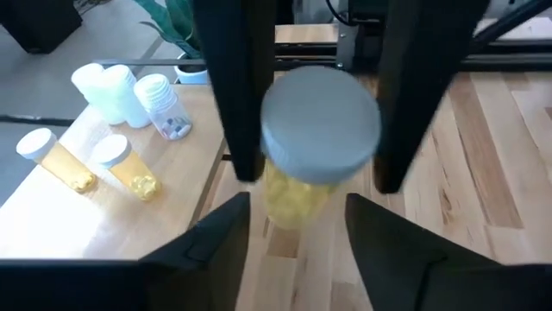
Moving forward 7 centimeters along where it's aimed, does the hand stay short of the yellow bottle near (39, 147)?
1) No
2) Yes
2
Moving forward 5 centimeters along where it's aimed, does the hand stay short of the cap near (112, 150)?
1) No
2) Yes
2
Does reaching the yellow bottle near (39, 147) mean moving the hand left or right?
1) left
2) right
1
If I wanted my jaws lined up with the cap near (112, 150), how far would I slide sideways?
1) right by 14.0 centimeters
2) left by 14.0 centimeters
2
